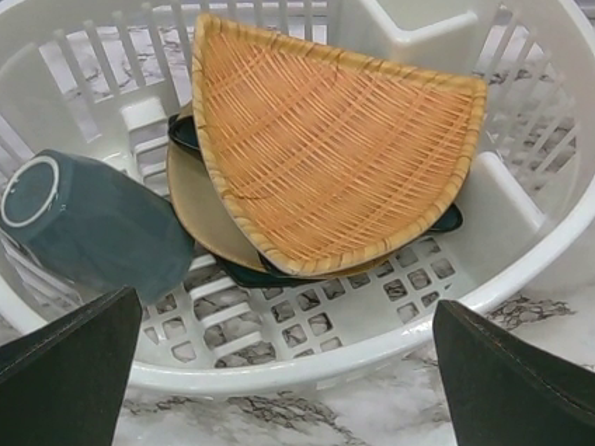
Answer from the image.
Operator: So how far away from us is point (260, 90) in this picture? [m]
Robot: It's roughly 0.431 metres from the lens.
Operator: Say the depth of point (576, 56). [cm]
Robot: 35.7 centimetres.
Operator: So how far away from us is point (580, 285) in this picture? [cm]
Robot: Close to 43.8 centimetres.
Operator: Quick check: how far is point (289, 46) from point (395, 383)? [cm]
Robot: Roughly 27.3 centimetres in a straight line.
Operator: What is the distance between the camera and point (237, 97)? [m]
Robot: The camera is 0.422 metres from point (237, 97).
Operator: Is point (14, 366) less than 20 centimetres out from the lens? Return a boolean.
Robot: true
